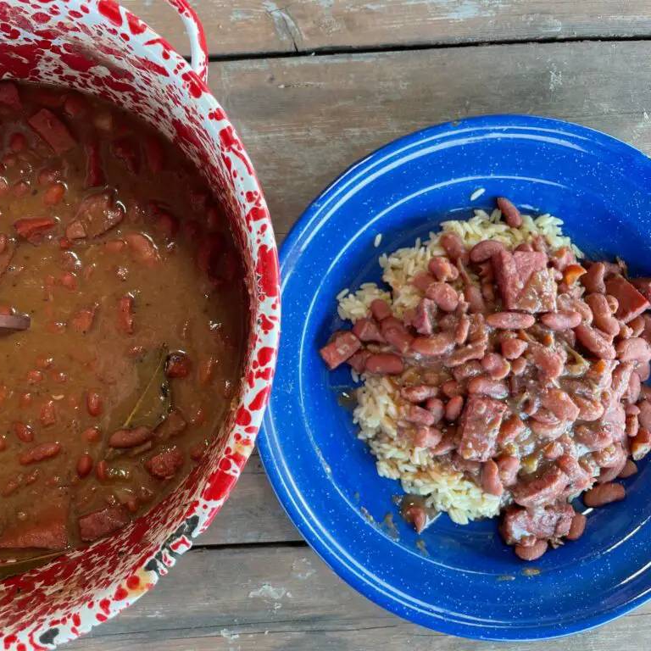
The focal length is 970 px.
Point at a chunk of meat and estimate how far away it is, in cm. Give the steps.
Location: (536, 523)
Opposite edges: (500, 530), (574, 515)
Size in pixels = sqrt((574 - 500)^2 + (530 - 515)^2) = 76 px
True size ≈ 4.2 cm
Depth = focal length * true size / size in pixels = 970 * 4.2 / 76 = 53.6 cm
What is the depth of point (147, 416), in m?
0.451
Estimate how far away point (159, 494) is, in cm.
45.5
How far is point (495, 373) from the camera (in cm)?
51.8
